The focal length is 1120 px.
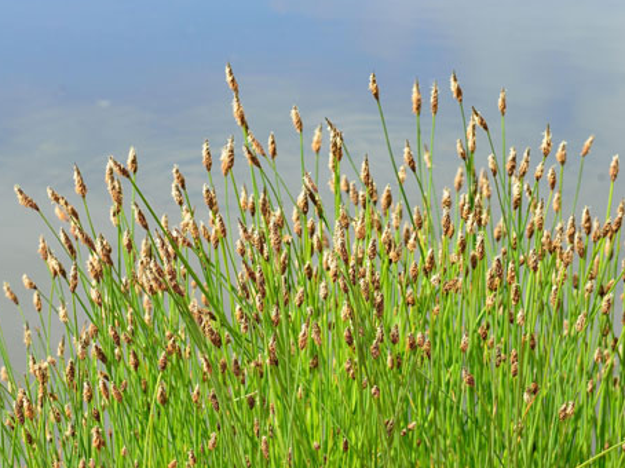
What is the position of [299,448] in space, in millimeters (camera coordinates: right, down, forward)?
(-22, 351, 1835)

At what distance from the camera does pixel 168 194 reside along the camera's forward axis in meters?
4.16

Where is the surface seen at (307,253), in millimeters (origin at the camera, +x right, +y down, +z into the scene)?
(-8, 36, 2000)

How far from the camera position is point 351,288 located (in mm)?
1500

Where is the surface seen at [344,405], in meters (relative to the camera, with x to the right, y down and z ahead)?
(0.05, 0.28, 1.83)

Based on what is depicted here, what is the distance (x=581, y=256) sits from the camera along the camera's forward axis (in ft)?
6.06

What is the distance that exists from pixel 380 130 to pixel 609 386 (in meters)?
2.71

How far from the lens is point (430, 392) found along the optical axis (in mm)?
1728

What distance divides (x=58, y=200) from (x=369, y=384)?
0.53 m

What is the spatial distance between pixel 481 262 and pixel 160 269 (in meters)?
0.65

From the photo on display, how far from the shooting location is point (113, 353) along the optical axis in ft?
6.05

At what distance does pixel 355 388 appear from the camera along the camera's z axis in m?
1.89

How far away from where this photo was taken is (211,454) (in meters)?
1.82

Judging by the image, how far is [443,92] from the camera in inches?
187

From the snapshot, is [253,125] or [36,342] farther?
[253,125]

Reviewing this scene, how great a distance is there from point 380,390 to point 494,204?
7.55 feet

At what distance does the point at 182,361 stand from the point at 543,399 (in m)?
0.62

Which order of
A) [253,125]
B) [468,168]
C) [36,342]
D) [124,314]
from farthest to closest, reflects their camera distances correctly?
[253,125]
[36,342]
[124,314]
[468,168]

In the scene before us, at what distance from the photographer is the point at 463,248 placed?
1720mm

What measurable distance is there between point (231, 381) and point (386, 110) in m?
3.13

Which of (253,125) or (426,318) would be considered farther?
(253,125)

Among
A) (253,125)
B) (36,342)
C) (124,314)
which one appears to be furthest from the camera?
(253,125)
